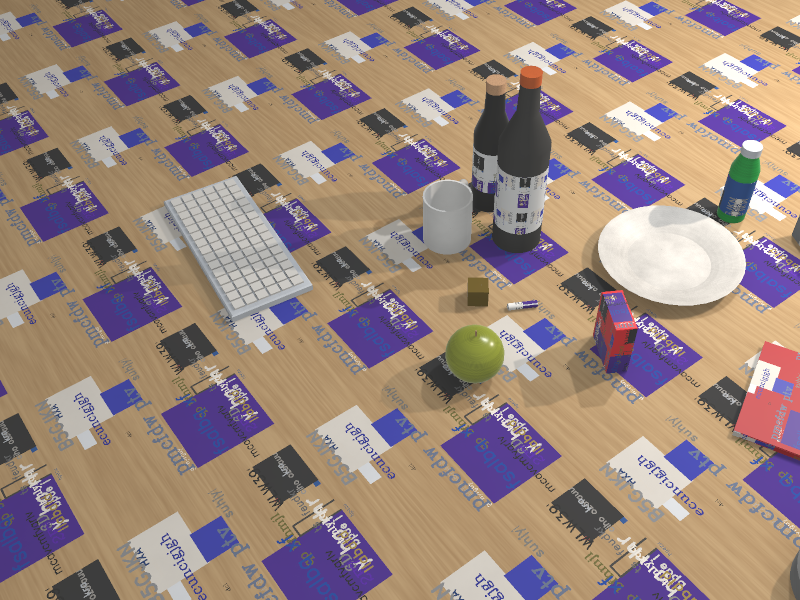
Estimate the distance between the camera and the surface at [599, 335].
1.25 metres
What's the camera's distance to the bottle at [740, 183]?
1.38 metres
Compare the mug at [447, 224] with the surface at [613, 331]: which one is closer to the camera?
the surface at [613, 331]
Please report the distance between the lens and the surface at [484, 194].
1.44 metres
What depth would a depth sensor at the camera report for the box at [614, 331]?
1.17 metres
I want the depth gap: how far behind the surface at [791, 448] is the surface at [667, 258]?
0.25 metres
